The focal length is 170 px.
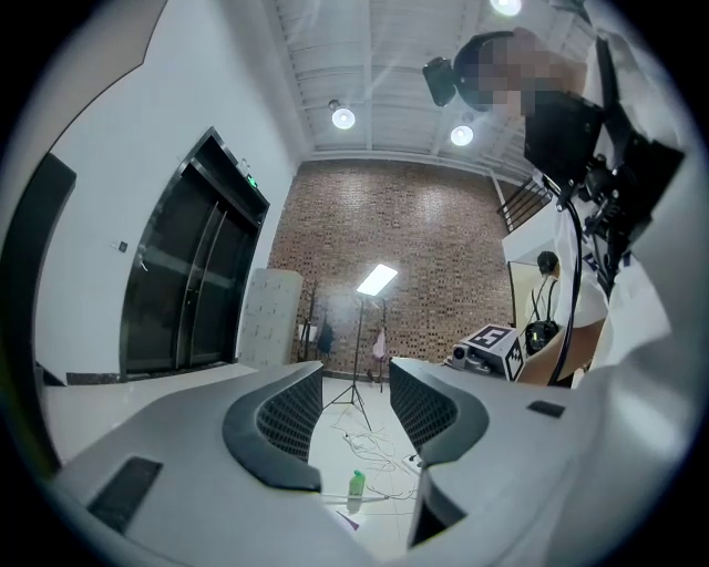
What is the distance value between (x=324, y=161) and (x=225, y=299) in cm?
426.1

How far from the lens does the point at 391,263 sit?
126.81 inches

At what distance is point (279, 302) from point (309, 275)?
816 millimetres

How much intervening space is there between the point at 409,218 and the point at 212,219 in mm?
3660

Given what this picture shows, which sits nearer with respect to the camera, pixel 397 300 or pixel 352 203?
pixel 397 300

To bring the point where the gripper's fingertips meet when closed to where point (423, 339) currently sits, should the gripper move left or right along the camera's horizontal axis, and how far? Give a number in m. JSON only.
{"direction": "right", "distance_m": 1.194}

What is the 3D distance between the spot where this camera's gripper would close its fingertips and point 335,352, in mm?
3050

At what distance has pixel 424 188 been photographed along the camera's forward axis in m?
3.665

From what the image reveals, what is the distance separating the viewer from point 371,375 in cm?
256.5

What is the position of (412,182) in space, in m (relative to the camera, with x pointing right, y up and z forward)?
(1.381, 2.453, 3.735)

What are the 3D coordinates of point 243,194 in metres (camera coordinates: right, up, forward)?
(-2.038, 1.536, 2.467)

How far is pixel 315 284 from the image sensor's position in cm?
295.7

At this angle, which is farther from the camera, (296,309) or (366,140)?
(366,140)

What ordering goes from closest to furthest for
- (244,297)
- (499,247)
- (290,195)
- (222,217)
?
(222,217)
(244,297)
(499,247)
(290,195)

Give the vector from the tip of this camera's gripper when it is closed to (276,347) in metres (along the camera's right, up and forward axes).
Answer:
(-1.366, -1.076, 2.439)

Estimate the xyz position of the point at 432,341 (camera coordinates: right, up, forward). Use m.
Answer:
(1.370, -1.124, 2.805)

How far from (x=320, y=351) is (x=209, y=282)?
2100mm

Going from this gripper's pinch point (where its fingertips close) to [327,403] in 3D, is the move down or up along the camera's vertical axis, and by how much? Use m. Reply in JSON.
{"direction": "down", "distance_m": 1.462}

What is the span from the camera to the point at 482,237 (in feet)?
10.725

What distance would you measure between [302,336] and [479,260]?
381.4 cm

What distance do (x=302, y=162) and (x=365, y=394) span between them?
18.718 feet

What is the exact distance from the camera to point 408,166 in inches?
153.09

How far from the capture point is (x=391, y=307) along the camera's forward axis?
3.009m

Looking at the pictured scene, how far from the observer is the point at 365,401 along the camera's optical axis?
191.5 centimetres

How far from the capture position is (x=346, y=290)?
123.39 inches

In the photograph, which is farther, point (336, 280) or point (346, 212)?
point (346, 212)

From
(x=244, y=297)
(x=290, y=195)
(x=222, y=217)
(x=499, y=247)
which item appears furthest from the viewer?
(x=290, y=195)
